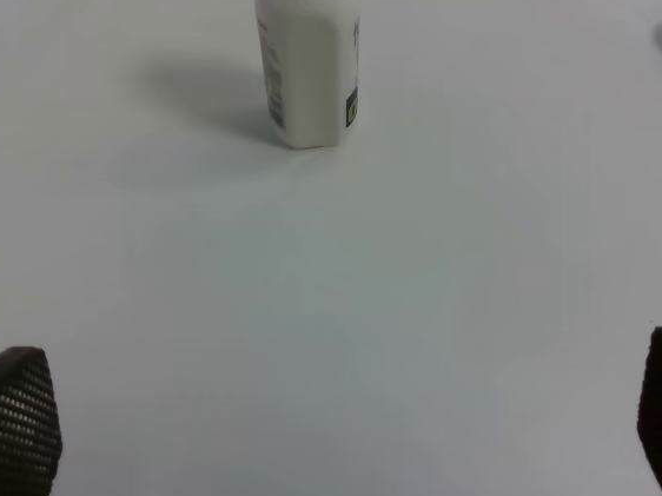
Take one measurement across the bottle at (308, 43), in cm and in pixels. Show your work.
True size ~ 5.3 cm
Opposite edges: (260, 43), (358, 43)
Size in the image = 358 - 260 = 98 px
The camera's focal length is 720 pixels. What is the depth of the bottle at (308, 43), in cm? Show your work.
Depth = focal length * true size / size in the image = 720 * 5.3 / 98 = 38.9 cm
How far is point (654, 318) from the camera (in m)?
0.393
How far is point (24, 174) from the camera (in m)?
0.452
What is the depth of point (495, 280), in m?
0.407
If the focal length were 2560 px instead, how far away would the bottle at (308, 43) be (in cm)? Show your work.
Depth = focal length * true size / size in the image = 2560 * 5.3 / 98 = 138.4 cm
